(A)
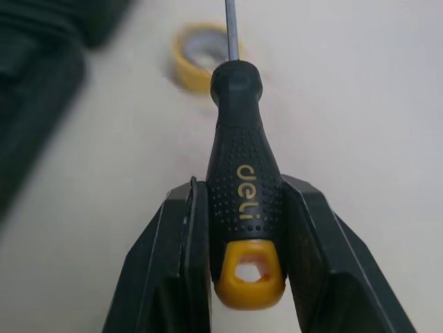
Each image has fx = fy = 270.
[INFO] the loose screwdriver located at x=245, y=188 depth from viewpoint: 3 in
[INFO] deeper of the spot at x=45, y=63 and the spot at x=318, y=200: The spot at x=45, y=63
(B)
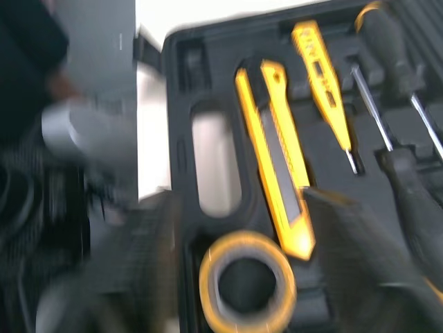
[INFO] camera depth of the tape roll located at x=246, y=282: 6 in
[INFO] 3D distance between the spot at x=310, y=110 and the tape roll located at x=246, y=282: 5 in
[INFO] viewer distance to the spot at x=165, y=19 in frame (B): 10 in
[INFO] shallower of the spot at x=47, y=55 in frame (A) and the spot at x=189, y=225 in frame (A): The spot at x=189, y=225 in frame (A)
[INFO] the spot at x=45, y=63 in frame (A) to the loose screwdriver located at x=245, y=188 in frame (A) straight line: 6 in
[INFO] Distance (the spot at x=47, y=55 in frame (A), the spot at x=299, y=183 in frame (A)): 6 in
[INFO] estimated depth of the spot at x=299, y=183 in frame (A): 3 in
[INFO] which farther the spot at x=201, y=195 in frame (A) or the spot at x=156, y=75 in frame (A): The spot at x=156, y=75 in frame (A)
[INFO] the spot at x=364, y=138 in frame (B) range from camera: 7 in
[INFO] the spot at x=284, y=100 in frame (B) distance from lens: 7 in
